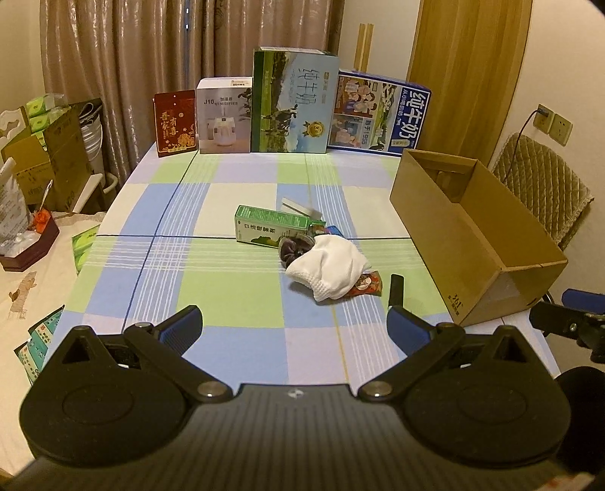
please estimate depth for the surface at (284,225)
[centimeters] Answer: About 42.9 cm.
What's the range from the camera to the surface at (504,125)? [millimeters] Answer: Somewhere near 832 mm.
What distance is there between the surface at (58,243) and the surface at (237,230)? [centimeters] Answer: It's about 80.7 cm.
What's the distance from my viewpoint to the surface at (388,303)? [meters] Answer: Looks like 0.390 m.
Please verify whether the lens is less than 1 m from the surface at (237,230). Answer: Yes.
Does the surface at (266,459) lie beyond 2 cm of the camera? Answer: Yes.
